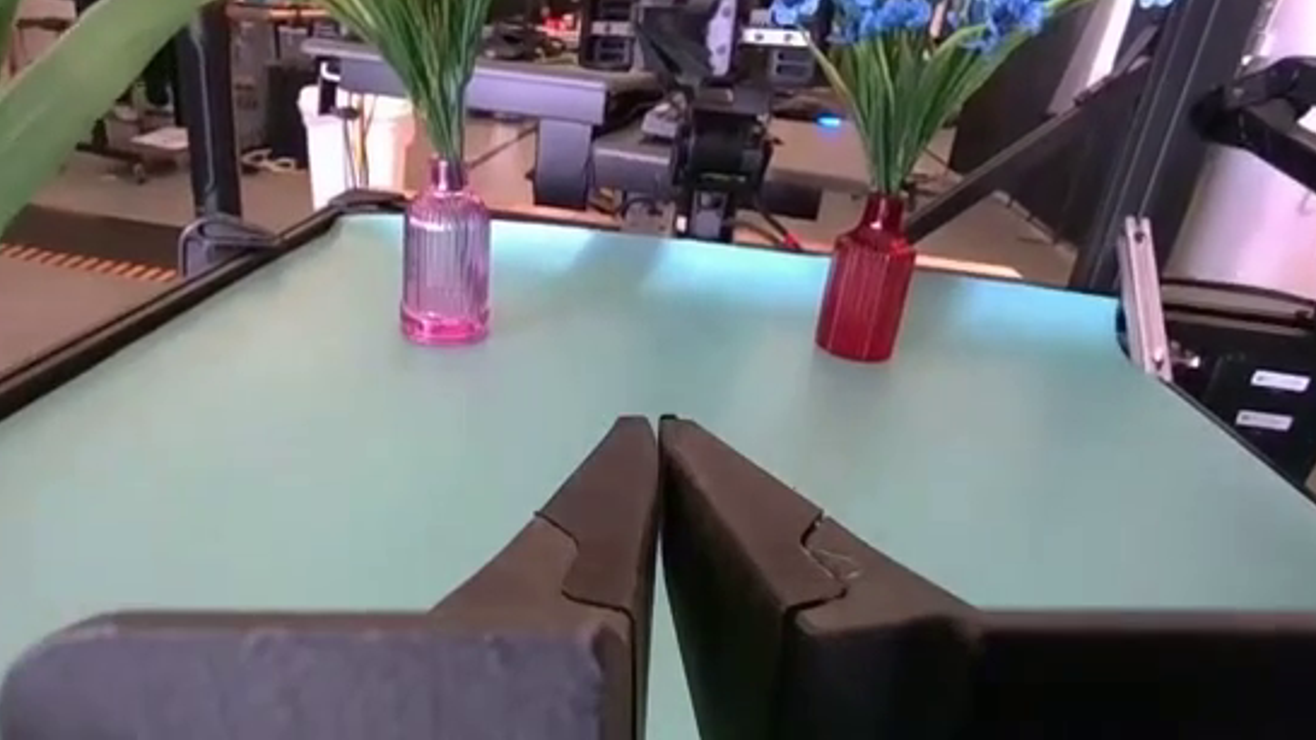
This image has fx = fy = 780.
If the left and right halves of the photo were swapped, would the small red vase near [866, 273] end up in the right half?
no
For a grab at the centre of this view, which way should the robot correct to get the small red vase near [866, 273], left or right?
right
